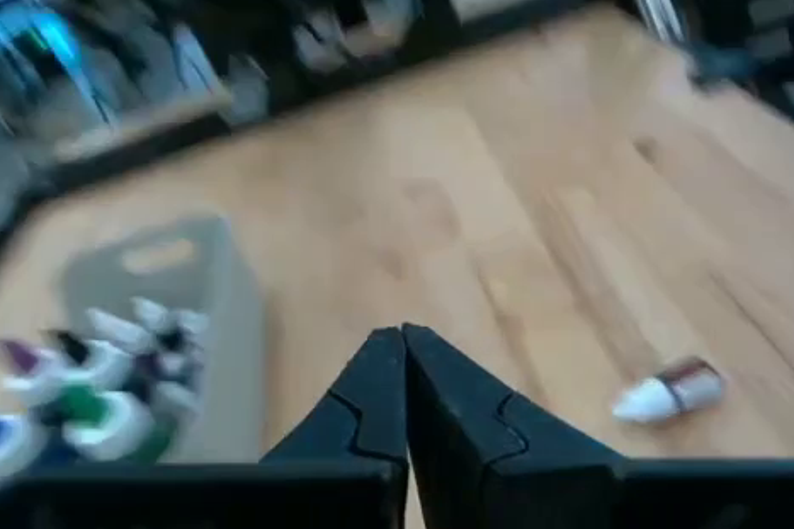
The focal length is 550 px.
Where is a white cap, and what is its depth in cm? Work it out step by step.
Location: (648, 400)
Edge pixels: (619, 417), (671, 391)
Size in pixels = sqrt((671 - 619)**2 + (417 - 391)**2) = 58 px
True size ~ 2.6 cm
Depth = focal length * true size / size in pixels = 550 * 2.6 / 58 = 24.7 cm
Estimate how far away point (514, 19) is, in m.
0.606
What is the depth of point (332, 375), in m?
0.347
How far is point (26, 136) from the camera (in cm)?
352.9
